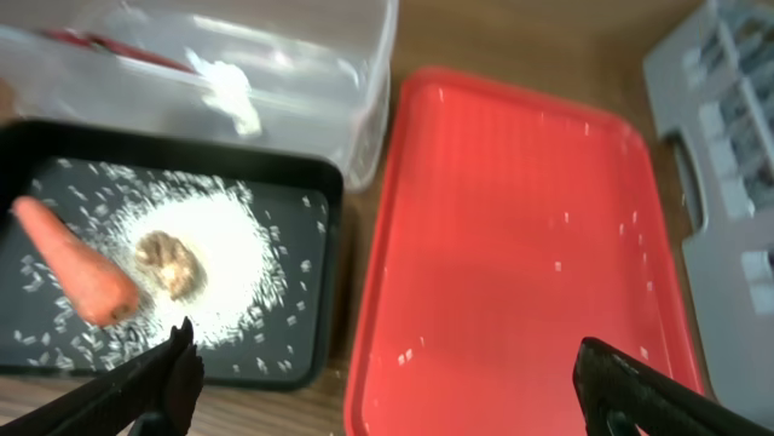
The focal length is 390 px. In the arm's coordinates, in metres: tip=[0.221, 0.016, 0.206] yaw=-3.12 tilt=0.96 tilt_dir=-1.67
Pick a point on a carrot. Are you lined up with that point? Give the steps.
Carrot: at (100, 290)
Where the gripper would land, going straight down: (330, 405)
Gap right in the image ≈ -0.156 m
Gap up in the image ≈ 0.063 m
Image right, in the arm's axes = (cos(yaw), sin(yaw)) = (cos(-3.12), sin(-3.12)) = (-1.000, -0.022)
Image up, in the arm's axes = (-sin(yaw), cos(yaw)) = (0.022, -1.000)
Move = gap right × image right + gap up × image up = -0.156 × (-1.000, -0.022) + 0.063 × (0.022, -1.000) = (0.157, -0.060) m
Target = tip + move = (0.221, 0.016) + (0.157, -0.060) = (0.378, -0.044) m
Length of the move = √(0.157² + (-0.060)²) = 0.168 m
Lined up (within 0.02 m)? 0.168 ≥ 0.02, so no
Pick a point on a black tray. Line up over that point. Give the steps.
Black tray: at (283, 179)
Where the gripper would land, going straight down: (330, 405)
Gap right in the image ≈ -0.055 m
Gap up in the image ≈ 0.180 m
Image right, in the arm's axes = (cos(yaw), sin(yaw)) = (cos(-3.12), sin(-3.12)) = (-1.000, -0.022)
Image up, in the arm's axes = (-sin(yaw), cos(yaw)) = (0.022, -1.000)
Move = gap right × image right + gap up × image up = -0.055 × (-1.000, -0.022) + 0.180 × (0.022, -1.000) = (0.059, -0.179) m
Target = tip + move = (0.221, 0.016) + (0.059, -0.179) = (0.280, -0.163) m
Length of the move = √(0.059² + (-0.179)²) = 0.188 m
Already lined up (within 0.02 m)? 0.188 ≥ 0.02, so no
